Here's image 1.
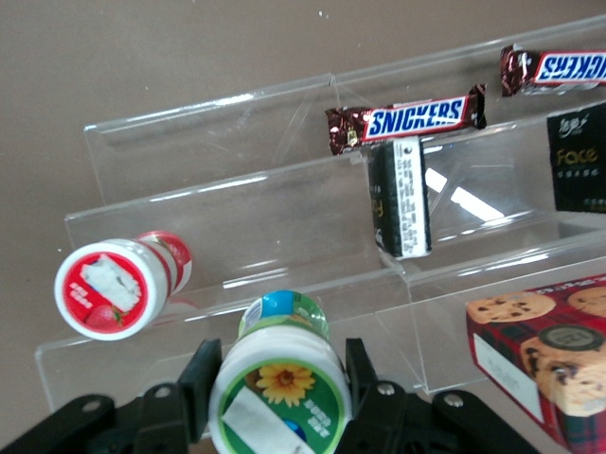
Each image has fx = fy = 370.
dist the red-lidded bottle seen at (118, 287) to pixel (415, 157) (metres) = 0.19
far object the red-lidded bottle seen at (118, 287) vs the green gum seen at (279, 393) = red-lidded bottle
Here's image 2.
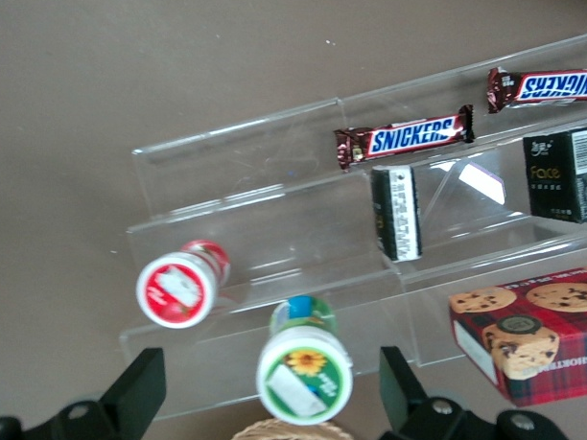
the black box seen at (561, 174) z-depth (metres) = 0.29
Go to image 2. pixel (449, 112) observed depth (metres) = 0.42
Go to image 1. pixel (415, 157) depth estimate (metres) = 0.22
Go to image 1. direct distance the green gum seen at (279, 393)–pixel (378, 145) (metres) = 0.17
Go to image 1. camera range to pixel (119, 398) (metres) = 0.37
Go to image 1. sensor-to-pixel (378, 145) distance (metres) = 0.24
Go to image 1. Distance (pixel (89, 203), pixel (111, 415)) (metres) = 0.31
